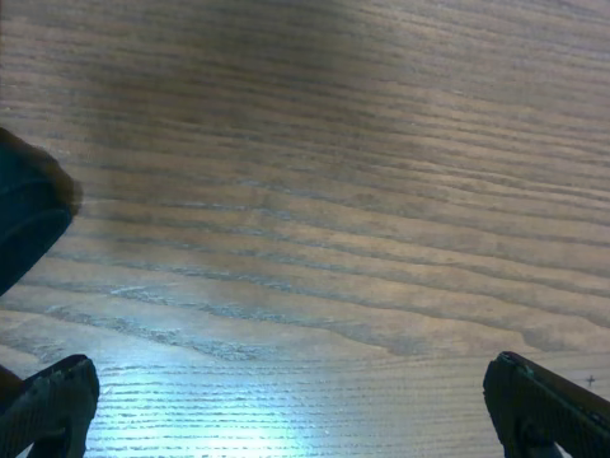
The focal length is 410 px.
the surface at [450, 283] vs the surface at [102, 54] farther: surface at [450, 283]
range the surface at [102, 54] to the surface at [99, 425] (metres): 0.161
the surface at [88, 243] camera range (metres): 0.174
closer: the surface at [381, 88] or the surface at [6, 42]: surface at [6, 42]
